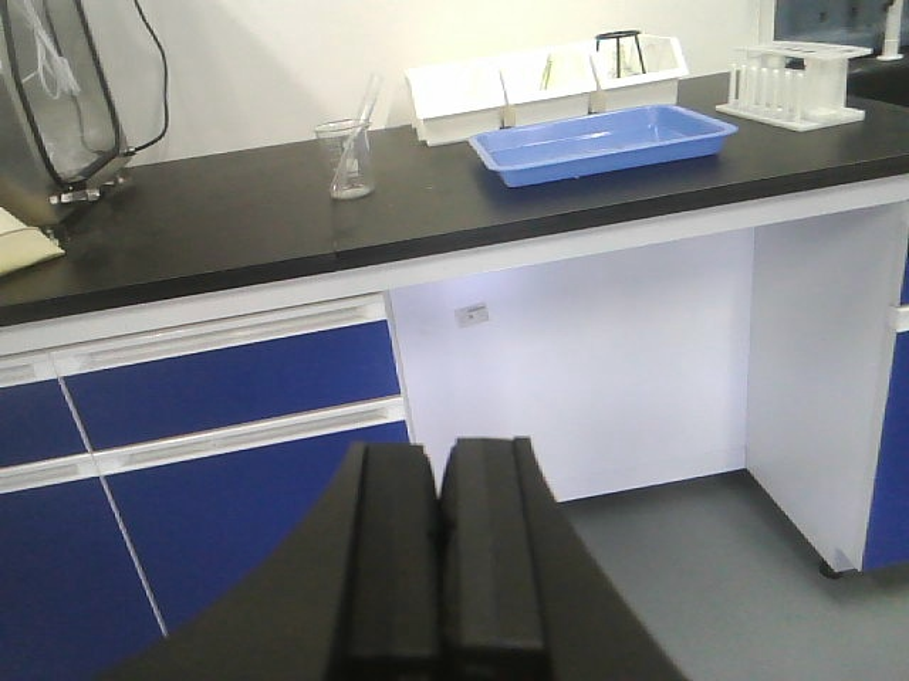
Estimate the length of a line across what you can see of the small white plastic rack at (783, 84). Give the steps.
Real size ≈ 18.7 cm
Edge pixels: (728, 80), (846, 90)
Size in pixels = √((846 - 728)² + (90 - 80)²) = 118 px
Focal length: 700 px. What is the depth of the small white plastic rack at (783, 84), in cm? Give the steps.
Distance = focal length · real size / size in pixels = 700 · 18.7 / 118 = 110.9 cm
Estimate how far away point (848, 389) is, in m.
1.061
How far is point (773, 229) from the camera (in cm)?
118.5
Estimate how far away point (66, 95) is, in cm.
113.2
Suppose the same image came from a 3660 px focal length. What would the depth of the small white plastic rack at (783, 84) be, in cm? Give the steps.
Distance = focal length · real size / size in pixels = 3660 · 18.7 / 118 = 580.0 cm
